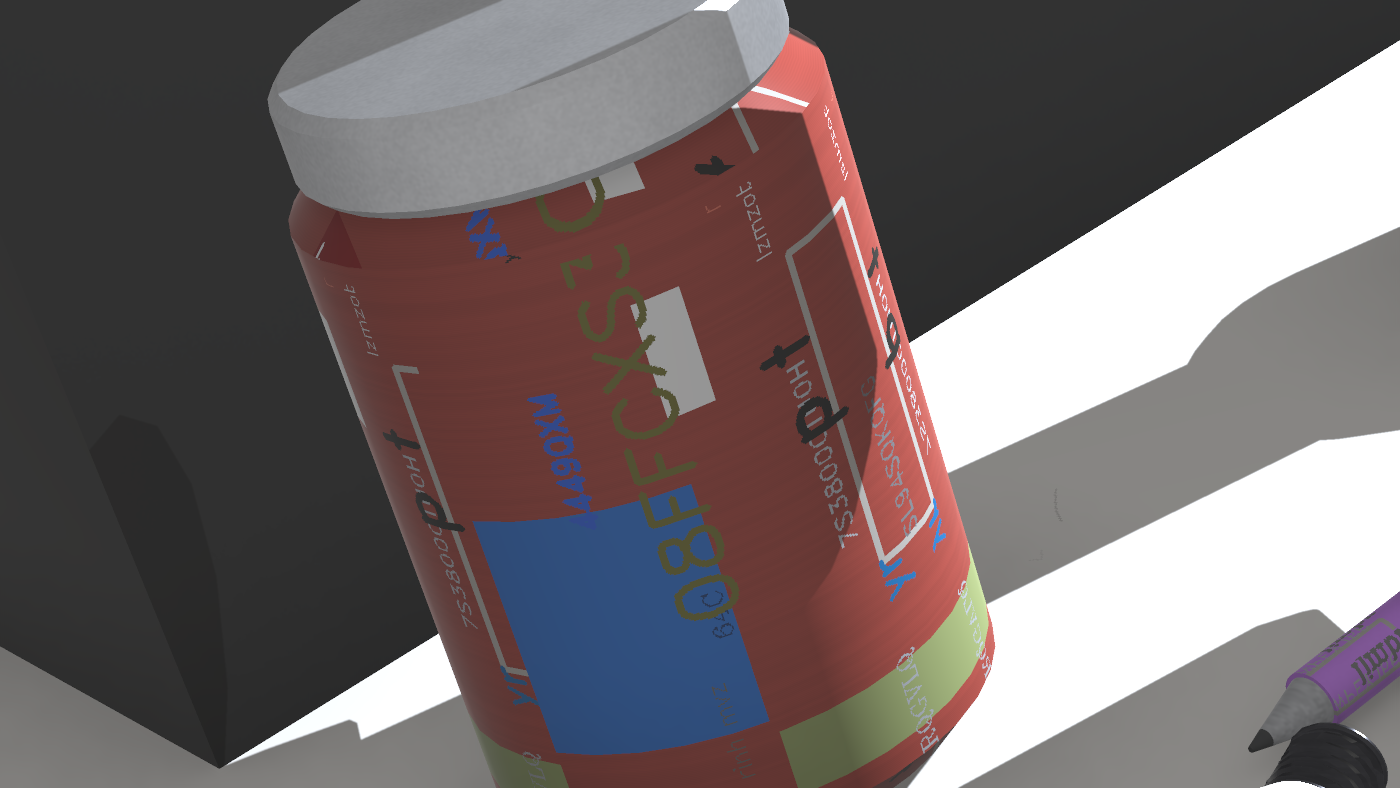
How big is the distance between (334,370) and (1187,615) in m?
0.146

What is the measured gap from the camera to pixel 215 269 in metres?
0.568

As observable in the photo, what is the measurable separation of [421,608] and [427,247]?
0.460ft

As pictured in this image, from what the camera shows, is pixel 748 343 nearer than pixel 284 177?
Yes

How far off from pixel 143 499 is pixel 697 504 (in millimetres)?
121

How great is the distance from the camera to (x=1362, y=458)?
56.7 cm

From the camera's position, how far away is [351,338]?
0.493 meters

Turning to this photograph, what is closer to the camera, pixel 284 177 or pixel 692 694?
pixel 692 694

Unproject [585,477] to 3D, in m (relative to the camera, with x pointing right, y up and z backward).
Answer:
(-0.016, -0.011, -0.483)

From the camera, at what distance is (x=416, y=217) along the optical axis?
18.78 inches

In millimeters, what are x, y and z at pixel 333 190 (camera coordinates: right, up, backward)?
(-50, 28, -482)

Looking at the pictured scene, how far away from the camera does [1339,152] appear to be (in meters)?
0.676

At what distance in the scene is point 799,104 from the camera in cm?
48.6

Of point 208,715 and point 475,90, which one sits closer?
point 475,90

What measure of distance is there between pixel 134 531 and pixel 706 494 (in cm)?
12.3

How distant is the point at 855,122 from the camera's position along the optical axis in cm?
63.9

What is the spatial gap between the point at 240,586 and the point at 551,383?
0.401 ft

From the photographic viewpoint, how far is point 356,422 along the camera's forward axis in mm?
589

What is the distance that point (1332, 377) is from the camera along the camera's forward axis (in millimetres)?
594

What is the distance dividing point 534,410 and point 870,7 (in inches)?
7.06

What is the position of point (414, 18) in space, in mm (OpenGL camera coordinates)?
(-41, 53, -506)
